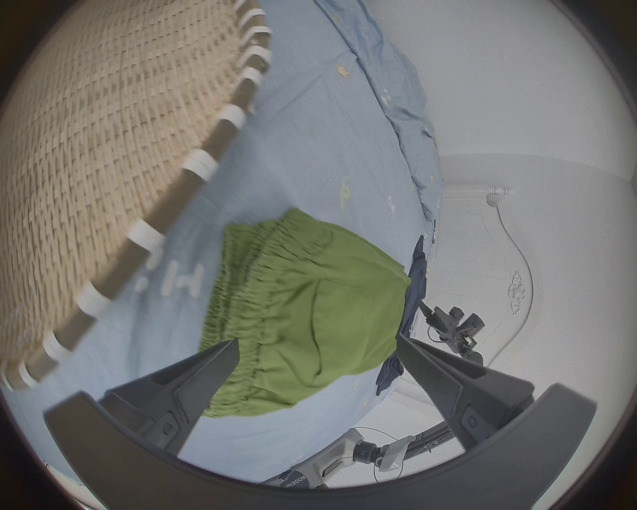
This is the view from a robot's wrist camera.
### Is the separation between pixel x=370, y=376 and the camera under 290 mm? Answer yes or no.
No.

### Is the separation between pixel x=232, y=349 and the camera under 60 mm? Answer yes or no.
No.

### Is the separation between pixel x=307, y=148 and the camera under 100 mm? Answer yes or no.
No.

### Is the separation between pixel x=422, y=111 and the camera under 800 mm? Answer yes or no.
Yes.

